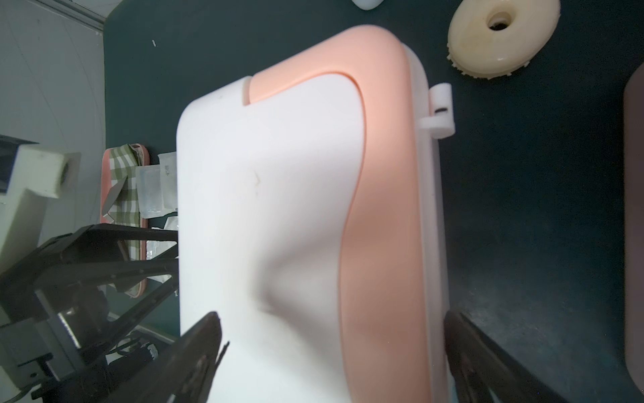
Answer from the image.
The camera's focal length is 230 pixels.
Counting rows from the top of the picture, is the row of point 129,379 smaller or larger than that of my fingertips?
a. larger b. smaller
a. larger
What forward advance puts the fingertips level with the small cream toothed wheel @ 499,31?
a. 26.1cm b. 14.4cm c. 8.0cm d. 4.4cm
b. 14.4cm
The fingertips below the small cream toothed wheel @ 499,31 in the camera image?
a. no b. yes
b. yes
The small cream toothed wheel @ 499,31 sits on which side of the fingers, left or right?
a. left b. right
b. right
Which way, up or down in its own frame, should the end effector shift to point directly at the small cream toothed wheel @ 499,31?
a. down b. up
b. up
